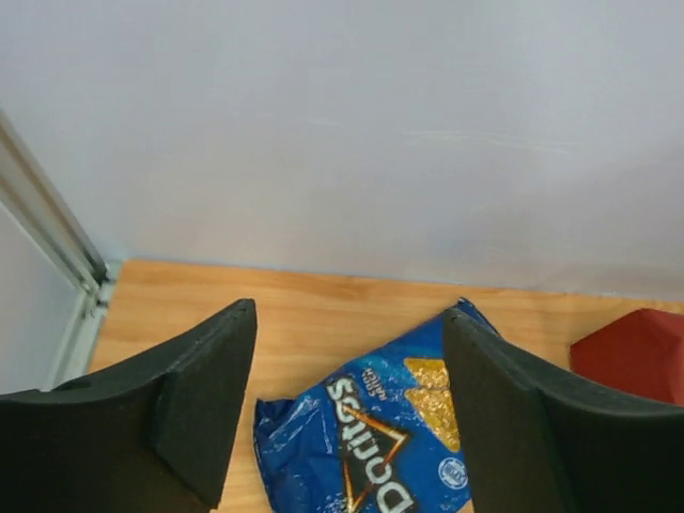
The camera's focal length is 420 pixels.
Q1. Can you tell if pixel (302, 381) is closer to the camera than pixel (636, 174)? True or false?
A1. false

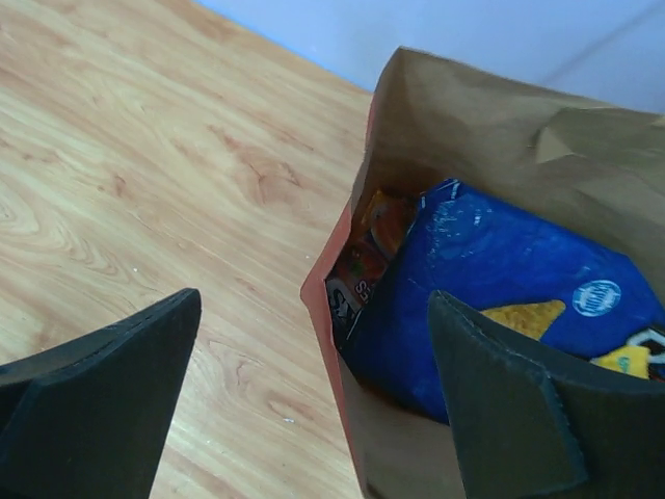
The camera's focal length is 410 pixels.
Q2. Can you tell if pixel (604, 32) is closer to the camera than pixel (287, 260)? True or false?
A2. true

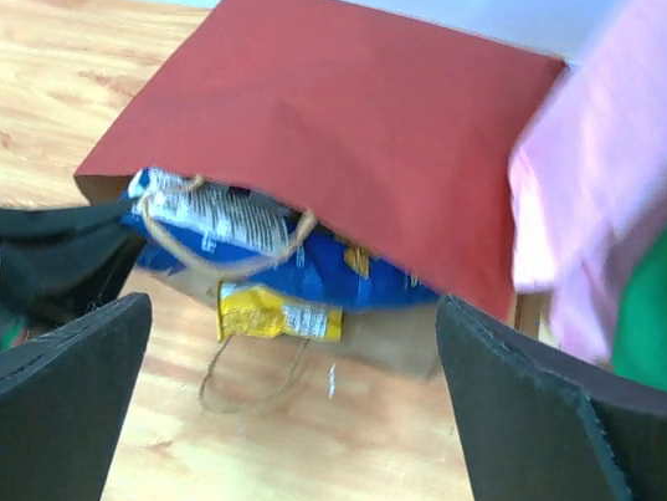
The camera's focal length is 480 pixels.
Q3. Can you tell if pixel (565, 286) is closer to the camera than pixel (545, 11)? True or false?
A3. true

